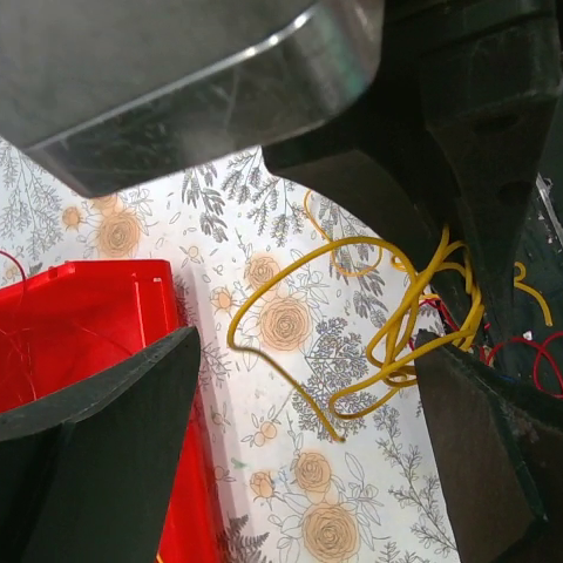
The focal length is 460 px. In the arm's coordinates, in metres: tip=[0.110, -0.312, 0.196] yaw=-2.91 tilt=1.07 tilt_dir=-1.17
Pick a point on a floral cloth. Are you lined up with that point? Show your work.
Floral cloth: pixel (305, 497)
Going straight down, the gripper lands at: (383, 354)
Gap right in the picture: about -0.057 m
Gap up in the picture: about -0.099 m
Picture right, in the arm's axes = (cos(yaw), sin(yaw)) = (cos(-2.91), sin(-2.91)) = (-0.973, -0.230)
Picture up, in the arm's axes = (-sin(yaw), cos(yaw)) = (0.230, -0.973)
Move = gap right * picture right + gap up * picture up = -0.057 * (-0.973, -0.230) + (-0.099) * (0.230, -0.973) = (0.033, 0.109) m
Target = tip + move = (0.110, -0.312) + (0.033, 0.109) = (0.143, -0.203) m
Length of the move = sqrt(0.033^2 + 0.109^2) = 0.114 m
Lined up (within 0.02 m)? 0.114 >= 0.02, so no
